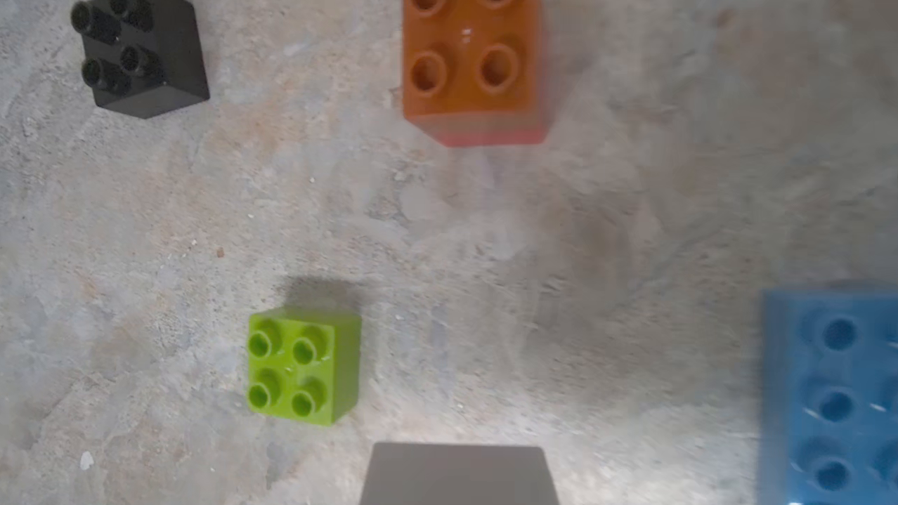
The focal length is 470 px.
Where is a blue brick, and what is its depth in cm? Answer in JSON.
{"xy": [856, 347], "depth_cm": 11.4}
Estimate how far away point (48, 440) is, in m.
0.222
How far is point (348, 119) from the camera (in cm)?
16.3
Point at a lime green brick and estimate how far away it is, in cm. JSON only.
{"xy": [303, 344], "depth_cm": 15.5}
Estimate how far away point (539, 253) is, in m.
0.151
